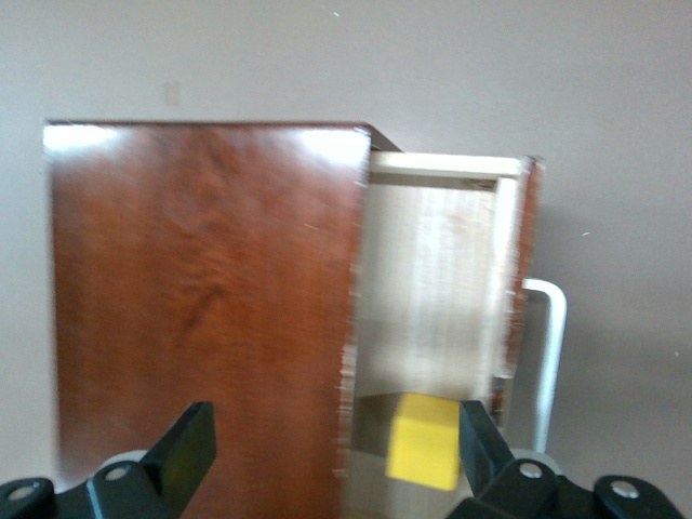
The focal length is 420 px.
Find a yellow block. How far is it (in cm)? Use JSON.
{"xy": [424, 437], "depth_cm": 30.3}
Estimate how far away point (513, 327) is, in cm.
26.7
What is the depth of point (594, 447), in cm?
43.3
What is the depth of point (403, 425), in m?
0.306
